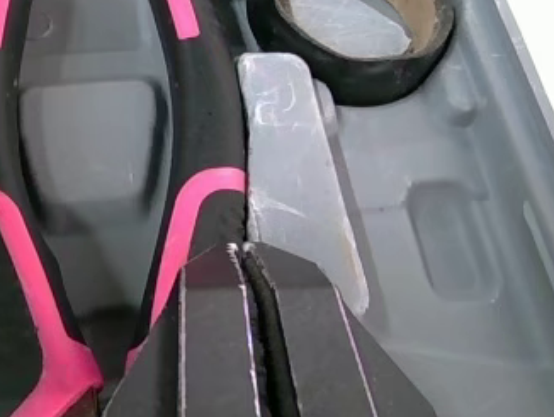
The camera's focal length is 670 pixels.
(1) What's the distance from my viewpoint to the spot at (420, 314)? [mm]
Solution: 114 millimeters
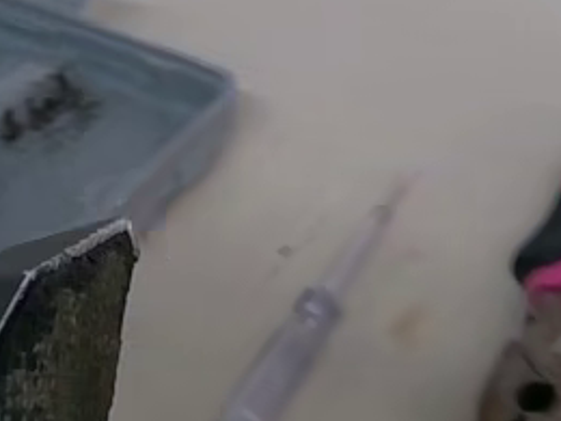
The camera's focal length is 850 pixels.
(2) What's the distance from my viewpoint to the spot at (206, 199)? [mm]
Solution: 261 millimeters
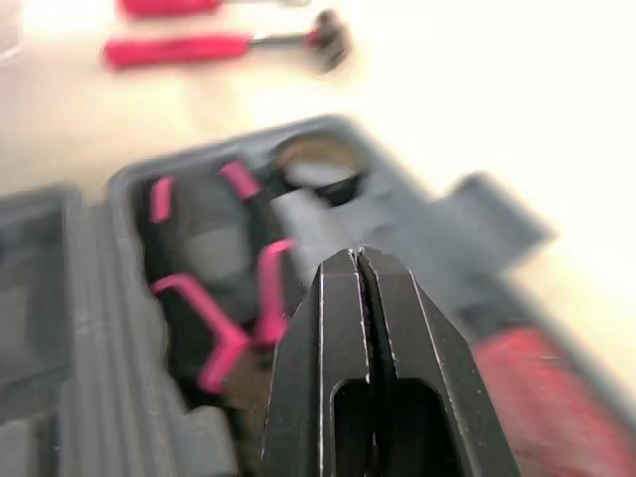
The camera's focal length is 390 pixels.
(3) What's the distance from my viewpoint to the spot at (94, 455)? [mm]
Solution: 92 millimeters
